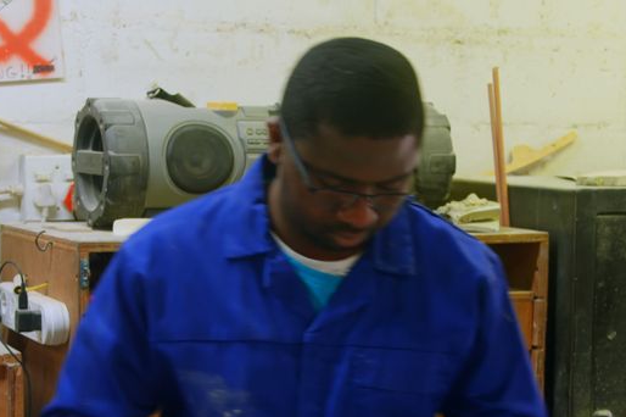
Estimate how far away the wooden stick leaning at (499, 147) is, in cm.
299.0
